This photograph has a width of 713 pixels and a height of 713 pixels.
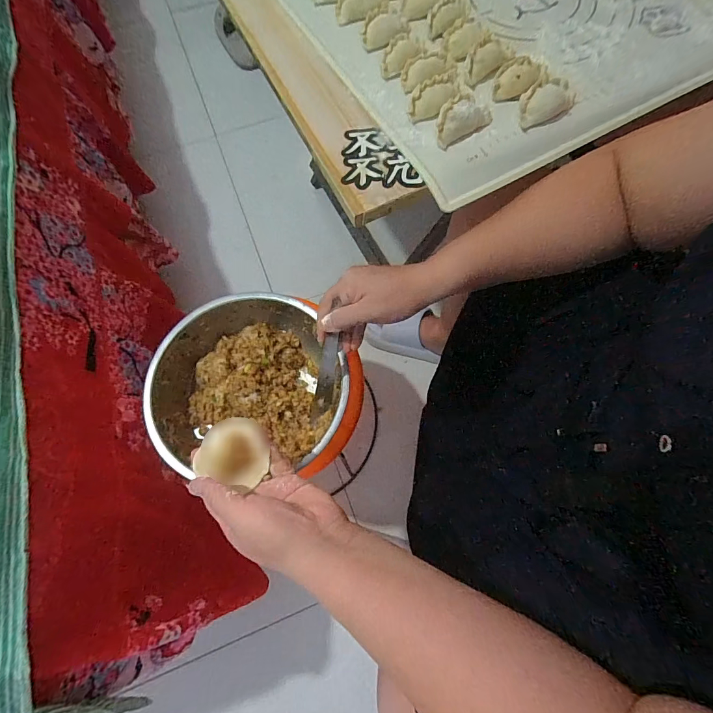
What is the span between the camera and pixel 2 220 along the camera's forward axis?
16.68 inches

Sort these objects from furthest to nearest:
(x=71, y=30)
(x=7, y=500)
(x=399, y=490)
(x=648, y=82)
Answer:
(x=71, y=30) → (x=399, y=490) → (x=648, y=82) → (x=7, y=500)

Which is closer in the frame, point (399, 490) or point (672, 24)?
point (672, 24)

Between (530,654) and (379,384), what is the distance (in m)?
0.609

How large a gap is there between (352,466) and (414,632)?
545 millimetres

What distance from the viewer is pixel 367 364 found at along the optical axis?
0.816 m

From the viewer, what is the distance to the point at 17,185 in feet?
1.535

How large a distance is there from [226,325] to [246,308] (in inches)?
1.68

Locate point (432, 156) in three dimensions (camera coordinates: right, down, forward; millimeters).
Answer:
(70, -182, 341)

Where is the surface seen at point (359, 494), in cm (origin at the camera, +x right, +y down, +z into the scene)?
(0.6, 27.4, 74.5)

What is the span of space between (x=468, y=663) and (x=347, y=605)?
7.6 cm

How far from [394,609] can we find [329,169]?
34.8cm

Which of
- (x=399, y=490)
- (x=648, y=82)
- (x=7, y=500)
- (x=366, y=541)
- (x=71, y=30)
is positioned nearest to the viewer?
(x=366, y=541)

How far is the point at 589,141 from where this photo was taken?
13.92 inches

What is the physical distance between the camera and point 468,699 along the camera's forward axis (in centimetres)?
21.1

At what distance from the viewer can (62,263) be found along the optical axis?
1.644 feet

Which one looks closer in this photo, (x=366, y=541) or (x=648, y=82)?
(x=366, y=541)

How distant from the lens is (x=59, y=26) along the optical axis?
799 millimetres

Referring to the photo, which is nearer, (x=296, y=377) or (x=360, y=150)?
(x=360, y=150)

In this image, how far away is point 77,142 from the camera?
0.671 m

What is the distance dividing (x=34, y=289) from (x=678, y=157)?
0.664 meters

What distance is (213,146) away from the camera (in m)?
1.069

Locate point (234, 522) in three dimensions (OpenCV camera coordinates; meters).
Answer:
(-0.085, 0.116, 0.262)
